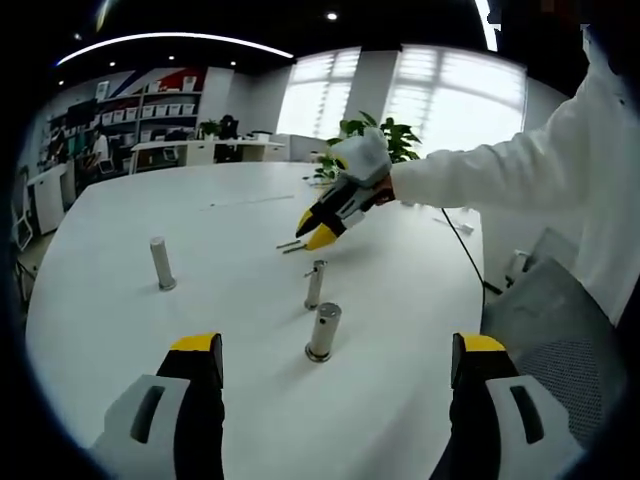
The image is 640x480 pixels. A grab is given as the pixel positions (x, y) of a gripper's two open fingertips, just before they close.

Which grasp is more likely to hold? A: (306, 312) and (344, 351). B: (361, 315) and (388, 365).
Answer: A

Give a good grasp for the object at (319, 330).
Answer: [[300, 325], [346, 339]]

